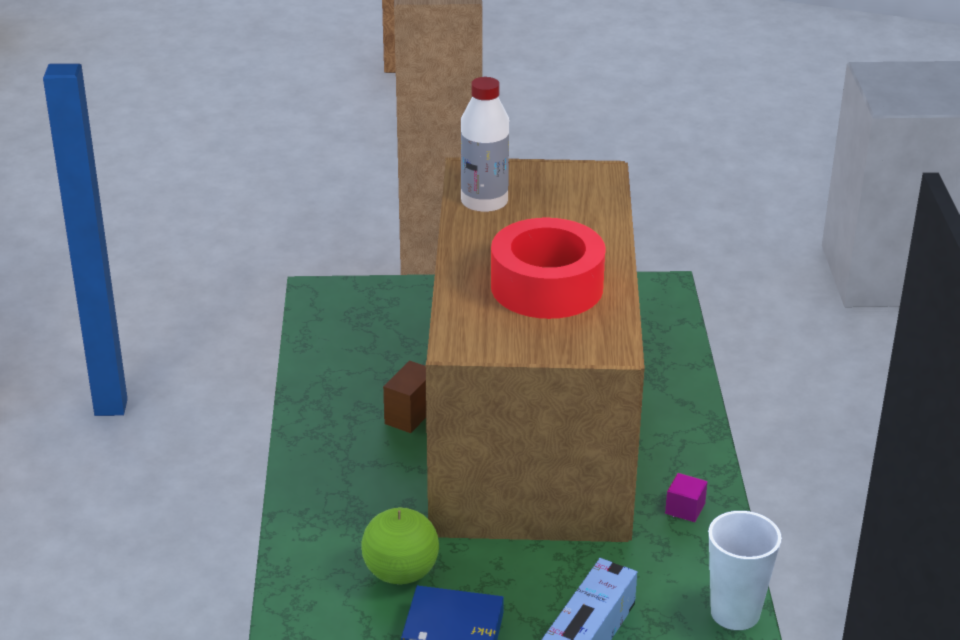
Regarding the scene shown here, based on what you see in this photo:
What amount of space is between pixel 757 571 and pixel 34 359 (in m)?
2.237

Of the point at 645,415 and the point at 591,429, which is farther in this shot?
the point at 645,415

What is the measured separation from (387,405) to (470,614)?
33.8 cm

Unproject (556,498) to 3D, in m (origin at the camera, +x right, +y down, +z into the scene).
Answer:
(0.077, 0.181, 1.755)

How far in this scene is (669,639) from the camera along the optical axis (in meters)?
1.671

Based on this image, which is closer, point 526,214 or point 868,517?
point 526,214

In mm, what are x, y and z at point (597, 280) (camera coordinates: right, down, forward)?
(118, -40, 1737)

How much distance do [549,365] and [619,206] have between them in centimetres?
31.1

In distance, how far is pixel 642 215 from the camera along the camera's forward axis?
13.157 feet

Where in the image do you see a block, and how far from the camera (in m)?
(686,497), 1.796 m

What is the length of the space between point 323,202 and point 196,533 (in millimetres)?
1164

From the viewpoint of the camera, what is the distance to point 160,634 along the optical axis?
2.892 meters

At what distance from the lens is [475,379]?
65.86 inches

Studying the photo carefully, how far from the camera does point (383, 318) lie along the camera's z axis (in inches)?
83.33

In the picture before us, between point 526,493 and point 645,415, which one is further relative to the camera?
point 645,415

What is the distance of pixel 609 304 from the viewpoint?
1.753 meters

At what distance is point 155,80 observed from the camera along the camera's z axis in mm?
4561

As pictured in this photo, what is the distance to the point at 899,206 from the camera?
140.14 inches
